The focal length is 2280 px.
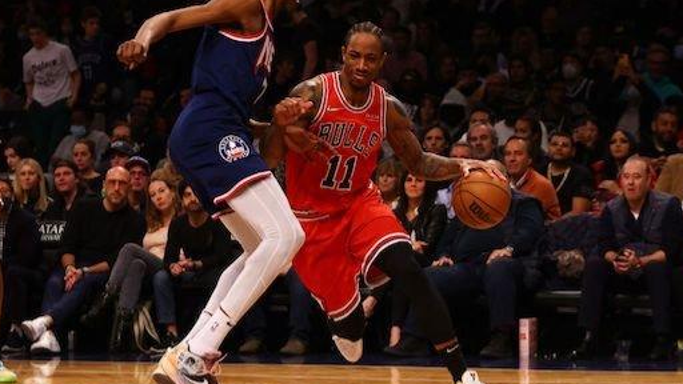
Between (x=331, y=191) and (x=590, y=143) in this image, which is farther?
(x=590, y=143)

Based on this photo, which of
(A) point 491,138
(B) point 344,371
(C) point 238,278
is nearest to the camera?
(C) point 238,278

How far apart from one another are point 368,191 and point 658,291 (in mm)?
4430

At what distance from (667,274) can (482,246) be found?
58.1 inches

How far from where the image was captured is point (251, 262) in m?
8.95

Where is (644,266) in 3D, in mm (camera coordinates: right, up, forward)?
(1900, -464, 14308)

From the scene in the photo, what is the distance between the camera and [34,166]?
17.9 meters

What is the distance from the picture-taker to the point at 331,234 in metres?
10.0

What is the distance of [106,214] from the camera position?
16.7 metres

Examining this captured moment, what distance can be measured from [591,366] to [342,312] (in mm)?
3636

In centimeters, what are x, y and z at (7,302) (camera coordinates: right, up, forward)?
(-241, -79, 1646)

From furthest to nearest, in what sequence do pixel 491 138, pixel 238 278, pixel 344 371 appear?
pixel 491 138 > pixel 344 371 > pixel 238 278

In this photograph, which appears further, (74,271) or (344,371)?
(74,271)

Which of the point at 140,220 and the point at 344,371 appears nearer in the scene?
the point at 344,371

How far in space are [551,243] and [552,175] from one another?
1.13 metres

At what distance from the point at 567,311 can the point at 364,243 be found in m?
5.77

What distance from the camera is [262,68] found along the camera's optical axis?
30.5 ft

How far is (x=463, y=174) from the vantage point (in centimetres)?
1019

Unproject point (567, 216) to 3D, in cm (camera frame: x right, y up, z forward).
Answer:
(152, -17, 1532)

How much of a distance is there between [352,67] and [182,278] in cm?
656

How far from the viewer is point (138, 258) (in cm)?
1602

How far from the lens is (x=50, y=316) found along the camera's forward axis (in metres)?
16.0

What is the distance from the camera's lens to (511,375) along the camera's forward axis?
1229 centimetres
